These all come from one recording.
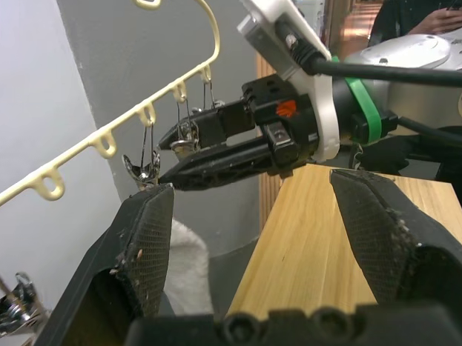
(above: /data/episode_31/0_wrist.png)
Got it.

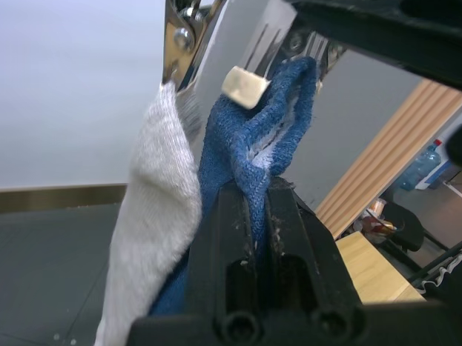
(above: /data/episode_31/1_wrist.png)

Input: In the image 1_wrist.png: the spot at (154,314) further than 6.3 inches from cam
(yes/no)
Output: no
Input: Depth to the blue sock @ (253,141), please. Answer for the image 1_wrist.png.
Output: 3.6 inches
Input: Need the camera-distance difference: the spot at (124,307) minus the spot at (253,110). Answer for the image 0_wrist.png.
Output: -4.2 inches
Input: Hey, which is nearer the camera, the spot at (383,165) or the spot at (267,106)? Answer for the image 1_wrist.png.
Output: the spot at (267,106)
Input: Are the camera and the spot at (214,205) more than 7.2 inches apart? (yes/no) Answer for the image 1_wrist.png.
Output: no
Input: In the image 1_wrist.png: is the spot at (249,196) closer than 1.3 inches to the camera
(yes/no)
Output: no
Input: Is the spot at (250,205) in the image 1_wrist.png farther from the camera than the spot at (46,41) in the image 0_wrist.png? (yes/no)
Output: no
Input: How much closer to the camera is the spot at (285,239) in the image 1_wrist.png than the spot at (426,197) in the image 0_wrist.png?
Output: 16.9 inches
